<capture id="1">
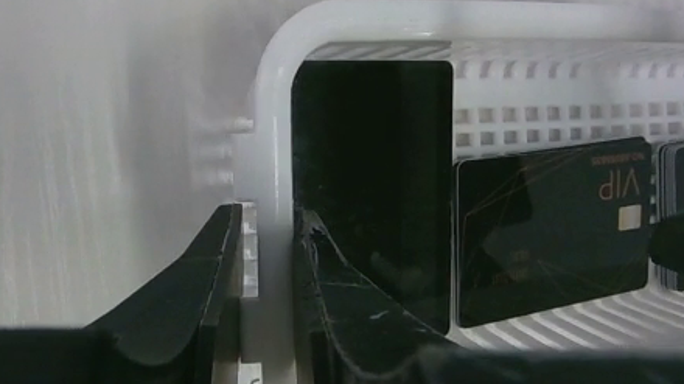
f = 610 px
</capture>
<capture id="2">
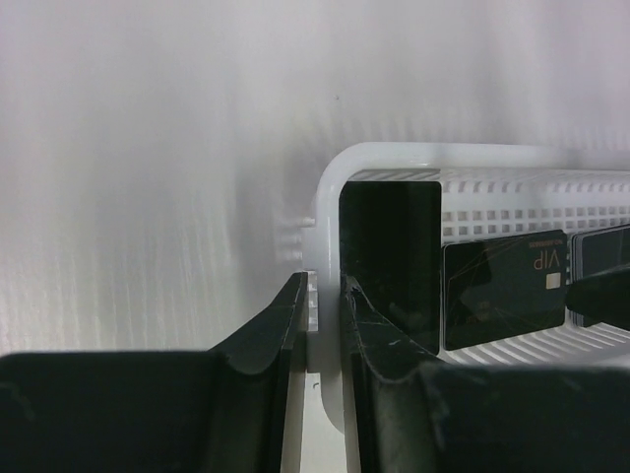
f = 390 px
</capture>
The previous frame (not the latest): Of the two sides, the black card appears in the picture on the right.
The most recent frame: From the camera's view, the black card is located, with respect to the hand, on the right.
